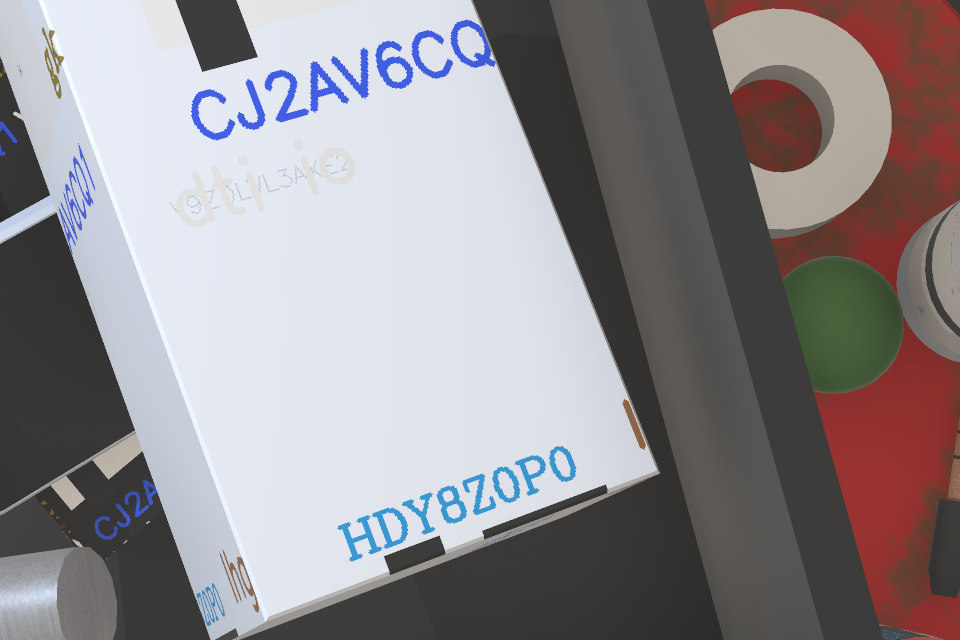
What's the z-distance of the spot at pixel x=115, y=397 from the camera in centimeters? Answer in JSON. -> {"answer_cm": 51.2}
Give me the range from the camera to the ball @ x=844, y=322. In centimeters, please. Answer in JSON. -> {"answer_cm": 54.6}
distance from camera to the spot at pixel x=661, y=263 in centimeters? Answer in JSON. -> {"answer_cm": 50.1}
